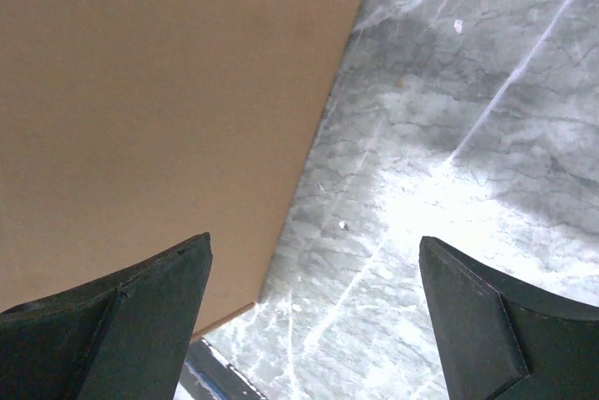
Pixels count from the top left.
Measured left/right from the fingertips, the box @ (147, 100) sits 6.2 cm to the left.
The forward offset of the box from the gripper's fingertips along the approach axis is 3.2 cm.
